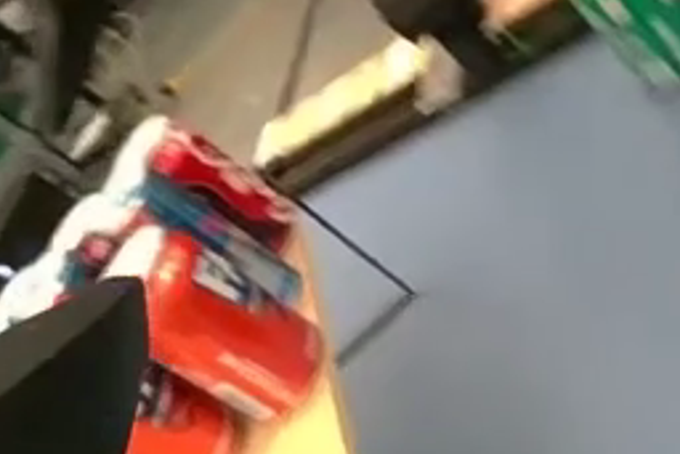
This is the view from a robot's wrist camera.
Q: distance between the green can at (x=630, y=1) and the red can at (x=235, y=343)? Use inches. 15.7 inches
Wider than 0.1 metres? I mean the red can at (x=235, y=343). No
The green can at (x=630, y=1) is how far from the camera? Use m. 0.657 metres
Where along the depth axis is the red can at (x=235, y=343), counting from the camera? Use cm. 48.0 centimetres
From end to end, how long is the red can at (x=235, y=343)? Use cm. 13.8 centimetres
